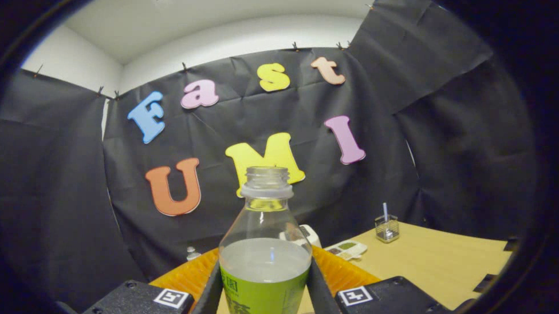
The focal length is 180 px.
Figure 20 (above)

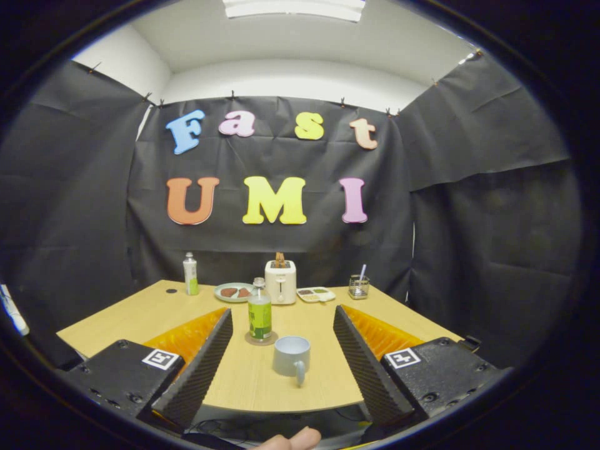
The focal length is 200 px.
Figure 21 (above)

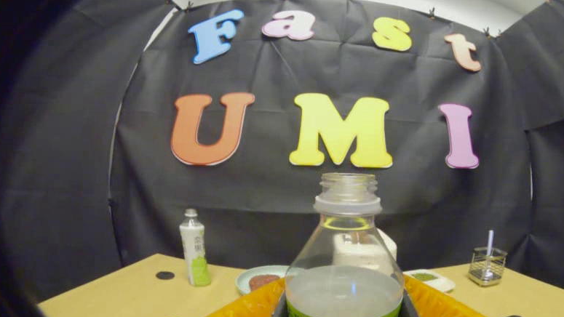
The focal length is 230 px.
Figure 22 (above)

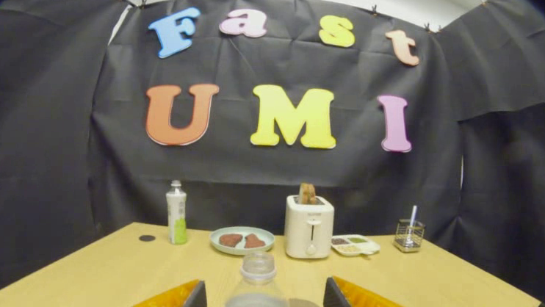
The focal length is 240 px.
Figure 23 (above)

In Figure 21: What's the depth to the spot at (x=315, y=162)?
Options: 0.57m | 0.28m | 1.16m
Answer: 1.16m
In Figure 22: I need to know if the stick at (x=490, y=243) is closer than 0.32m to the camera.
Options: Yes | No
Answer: No
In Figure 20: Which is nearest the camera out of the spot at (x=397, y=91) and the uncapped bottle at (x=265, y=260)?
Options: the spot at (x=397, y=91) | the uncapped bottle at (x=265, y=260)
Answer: the uncapped bottle at (x=265, y=260)
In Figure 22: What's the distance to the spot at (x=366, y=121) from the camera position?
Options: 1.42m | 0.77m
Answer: 0.77m
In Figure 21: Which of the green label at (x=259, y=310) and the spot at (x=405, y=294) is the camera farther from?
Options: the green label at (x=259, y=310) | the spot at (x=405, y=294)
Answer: the spot at (x=405, y=294)
